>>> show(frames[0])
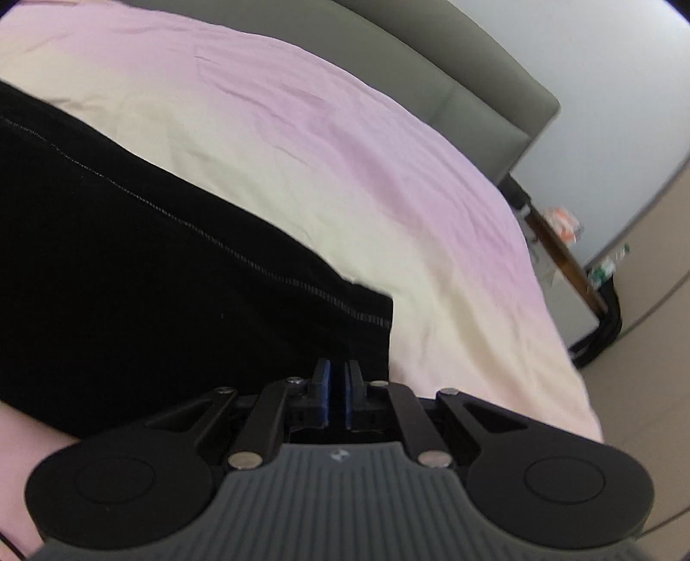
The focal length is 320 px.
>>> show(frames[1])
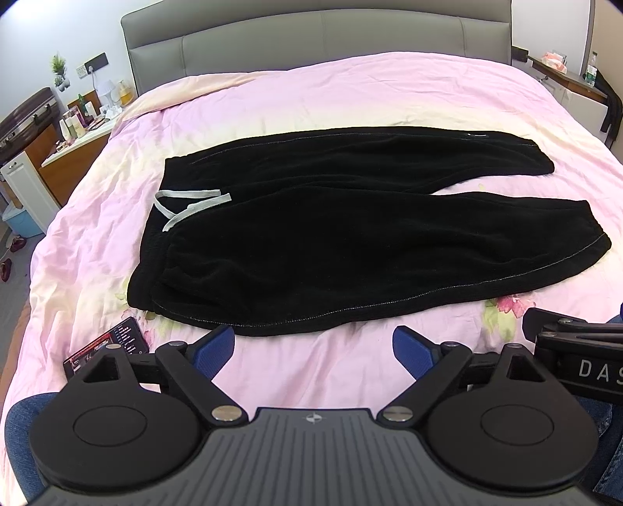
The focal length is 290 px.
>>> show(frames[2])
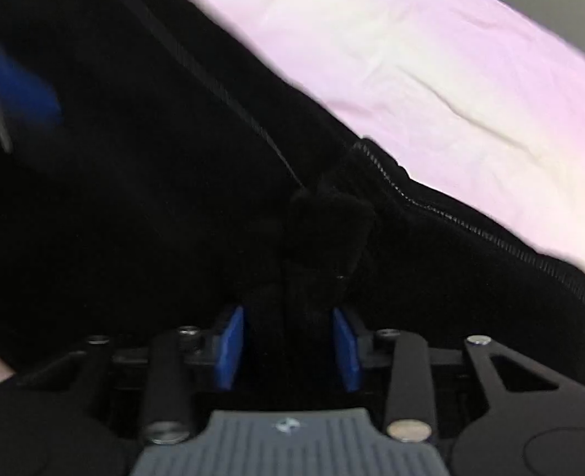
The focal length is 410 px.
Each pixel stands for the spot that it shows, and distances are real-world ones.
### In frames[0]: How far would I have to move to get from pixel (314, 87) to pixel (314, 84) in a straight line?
About 1.2 cm.

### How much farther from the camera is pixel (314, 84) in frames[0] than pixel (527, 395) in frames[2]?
36.4 cm.

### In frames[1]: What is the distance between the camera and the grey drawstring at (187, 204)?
About 51.4 cm.

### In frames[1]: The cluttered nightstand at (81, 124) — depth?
About 109.1 cm.

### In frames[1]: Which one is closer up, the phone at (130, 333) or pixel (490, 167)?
The phone at (130, 333).

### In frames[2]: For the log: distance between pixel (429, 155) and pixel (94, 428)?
About 33.9 cm.

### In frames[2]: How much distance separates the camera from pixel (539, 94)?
About 49.2 cm.

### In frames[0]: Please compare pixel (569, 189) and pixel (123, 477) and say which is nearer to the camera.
Pixel (123, 477).

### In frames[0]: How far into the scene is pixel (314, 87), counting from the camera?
About 42.1 cm.

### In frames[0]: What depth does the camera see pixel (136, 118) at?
About 21.7 cm.

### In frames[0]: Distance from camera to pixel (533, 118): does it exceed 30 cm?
Yes.

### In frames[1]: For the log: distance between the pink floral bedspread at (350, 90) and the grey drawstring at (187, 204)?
About 58.9 cm.

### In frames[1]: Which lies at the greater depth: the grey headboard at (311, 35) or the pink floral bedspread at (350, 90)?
The grey headboard.

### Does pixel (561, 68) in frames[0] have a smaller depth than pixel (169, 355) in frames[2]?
No.

